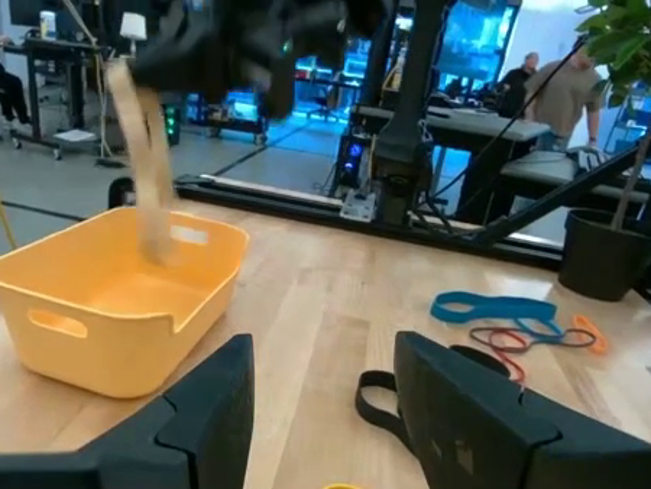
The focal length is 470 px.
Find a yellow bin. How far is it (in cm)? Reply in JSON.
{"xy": [67, 310], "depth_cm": 29.0}
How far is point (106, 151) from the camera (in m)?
4.236
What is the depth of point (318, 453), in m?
0.309
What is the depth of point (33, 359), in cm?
32.6
